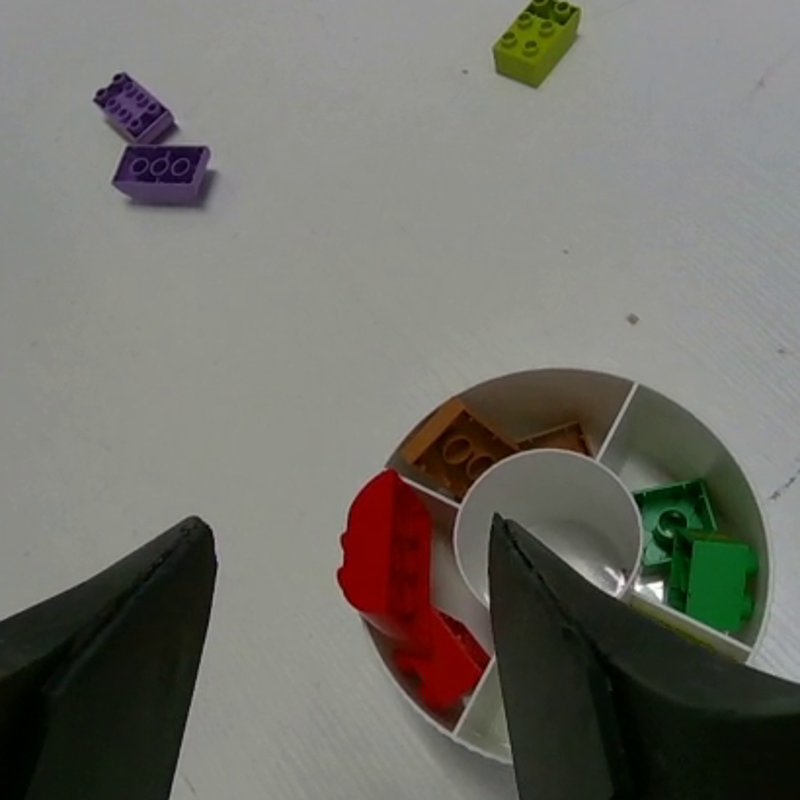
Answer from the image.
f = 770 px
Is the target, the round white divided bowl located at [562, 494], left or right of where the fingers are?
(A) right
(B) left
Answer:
A
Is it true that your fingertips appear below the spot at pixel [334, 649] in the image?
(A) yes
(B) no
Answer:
B
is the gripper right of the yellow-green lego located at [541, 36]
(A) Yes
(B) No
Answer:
B
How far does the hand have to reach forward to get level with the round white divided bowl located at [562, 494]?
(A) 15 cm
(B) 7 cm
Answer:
B
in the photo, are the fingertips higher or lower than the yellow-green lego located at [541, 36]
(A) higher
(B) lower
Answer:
B
